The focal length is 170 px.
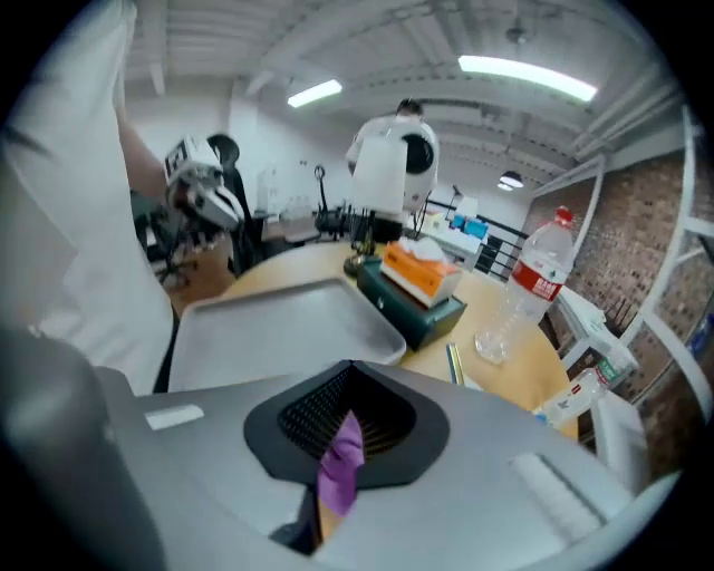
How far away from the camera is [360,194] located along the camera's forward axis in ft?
1.33

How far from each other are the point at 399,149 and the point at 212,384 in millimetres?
641

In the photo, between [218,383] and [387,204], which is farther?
[387,204]

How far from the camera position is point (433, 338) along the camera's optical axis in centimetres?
33.9

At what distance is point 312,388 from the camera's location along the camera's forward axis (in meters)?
0.07

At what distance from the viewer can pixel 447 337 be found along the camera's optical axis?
1.228 feet

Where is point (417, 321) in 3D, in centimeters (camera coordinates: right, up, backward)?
(11.9, -7.8, -31.1)

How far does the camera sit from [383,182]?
15.33 inches

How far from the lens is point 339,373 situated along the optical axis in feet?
0.31

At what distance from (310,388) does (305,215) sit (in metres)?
4.05

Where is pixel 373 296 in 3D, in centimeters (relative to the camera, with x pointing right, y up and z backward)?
(4.2, -3.7, -41.8)

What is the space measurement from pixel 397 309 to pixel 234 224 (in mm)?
341

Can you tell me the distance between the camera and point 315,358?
0.30 metres

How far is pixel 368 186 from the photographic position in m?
0.40

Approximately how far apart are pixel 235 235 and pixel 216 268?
4.051ft

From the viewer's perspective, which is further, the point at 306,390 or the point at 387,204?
the point at 387,204

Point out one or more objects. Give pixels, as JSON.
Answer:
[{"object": "water bottle", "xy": [537, 279]}, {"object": "cloth", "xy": [341, 462]}]
